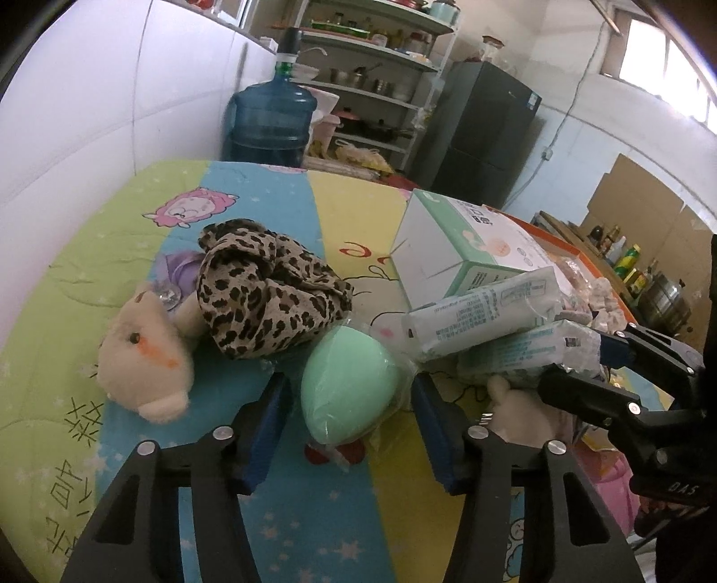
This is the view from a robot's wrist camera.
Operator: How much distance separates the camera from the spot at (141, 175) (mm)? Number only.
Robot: 242
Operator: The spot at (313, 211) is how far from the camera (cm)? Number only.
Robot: 25.0
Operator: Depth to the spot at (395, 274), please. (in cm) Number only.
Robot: 21.4
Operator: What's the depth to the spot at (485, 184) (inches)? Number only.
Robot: 71.2
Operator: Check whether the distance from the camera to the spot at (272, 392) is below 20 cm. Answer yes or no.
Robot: Yes.
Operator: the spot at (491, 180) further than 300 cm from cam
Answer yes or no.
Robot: No.
